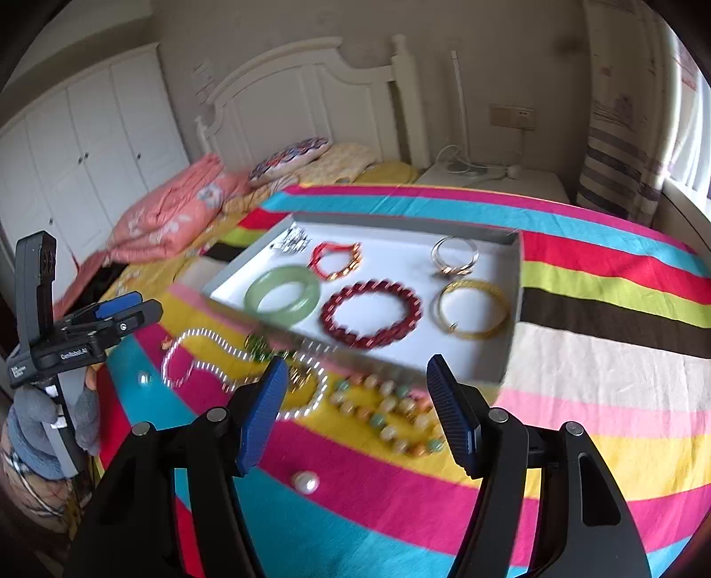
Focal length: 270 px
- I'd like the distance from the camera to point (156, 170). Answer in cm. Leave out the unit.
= 159.3
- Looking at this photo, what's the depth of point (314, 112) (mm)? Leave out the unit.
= 1065
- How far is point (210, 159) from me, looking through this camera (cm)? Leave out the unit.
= 109.2
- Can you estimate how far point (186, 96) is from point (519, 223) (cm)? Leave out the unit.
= 228.7
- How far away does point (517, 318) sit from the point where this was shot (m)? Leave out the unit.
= 0.157
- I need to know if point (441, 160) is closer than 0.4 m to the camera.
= nope
